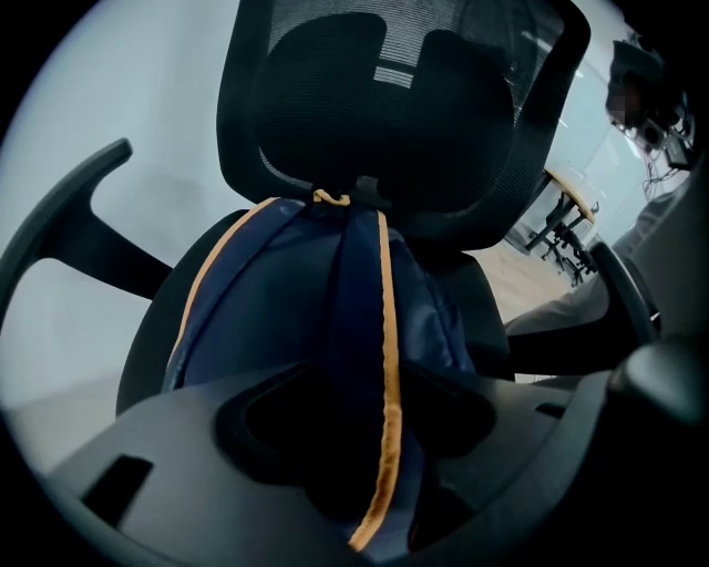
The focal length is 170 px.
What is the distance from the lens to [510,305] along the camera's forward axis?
0.795 meters

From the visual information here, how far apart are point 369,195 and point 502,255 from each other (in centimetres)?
141.1

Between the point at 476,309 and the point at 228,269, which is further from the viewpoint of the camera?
the point at 476,309

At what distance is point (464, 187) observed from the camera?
0.184 meters

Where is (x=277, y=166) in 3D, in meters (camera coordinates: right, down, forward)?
(-0.113, -0.169, 0.200)

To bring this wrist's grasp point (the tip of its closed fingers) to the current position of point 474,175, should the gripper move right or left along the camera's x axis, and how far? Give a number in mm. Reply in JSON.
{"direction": "right", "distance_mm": 148}

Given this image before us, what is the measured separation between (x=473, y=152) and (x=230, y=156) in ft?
1.099

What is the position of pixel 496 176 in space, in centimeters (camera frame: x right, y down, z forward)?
(18.7, -14.1, 15.8)

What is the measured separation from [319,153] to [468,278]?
28.5cm

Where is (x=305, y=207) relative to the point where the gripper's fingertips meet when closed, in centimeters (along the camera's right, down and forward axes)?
(-6.9, -14.6, 8.0)

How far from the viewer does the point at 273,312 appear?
124 mm

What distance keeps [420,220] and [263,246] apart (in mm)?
224

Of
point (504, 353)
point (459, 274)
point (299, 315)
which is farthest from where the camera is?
point (459, 274)

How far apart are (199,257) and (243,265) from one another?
0.115 meters

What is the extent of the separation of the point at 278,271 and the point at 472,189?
0.259 m

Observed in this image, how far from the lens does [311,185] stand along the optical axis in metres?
0.221

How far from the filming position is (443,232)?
0.251 metres

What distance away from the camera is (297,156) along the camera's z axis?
0.610 feet

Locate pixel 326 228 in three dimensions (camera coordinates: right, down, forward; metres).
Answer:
(-0.031, -0.059, 0.174)

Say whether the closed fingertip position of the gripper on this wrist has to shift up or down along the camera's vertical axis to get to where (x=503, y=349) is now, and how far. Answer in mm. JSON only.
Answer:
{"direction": "down", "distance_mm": 35}

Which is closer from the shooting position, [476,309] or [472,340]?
[472,340]

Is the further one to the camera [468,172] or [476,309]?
[476,309]

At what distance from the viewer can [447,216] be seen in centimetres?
22.6

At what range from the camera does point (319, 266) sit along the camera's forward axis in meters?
0.146

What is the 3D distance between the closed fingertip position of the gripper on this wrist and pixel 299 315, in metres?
0.063

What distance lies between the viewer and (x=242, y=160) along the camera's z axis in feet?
0.613

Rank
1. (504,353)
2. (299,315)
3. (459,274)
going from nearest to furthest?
1. (299,315)
2. (504,353)
3. (459,274)
